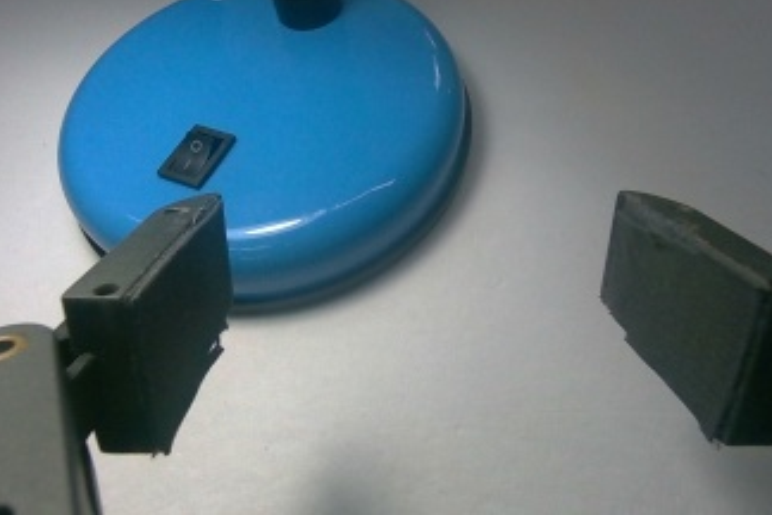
Planning a pinch grasp on the small black switch at [196, 156]: how wide is it (mm)? Leave out the unit.
18
Along the viewing direction, how far away is the small black switch at [196, 156] (mm)? Leave out the unit.
154
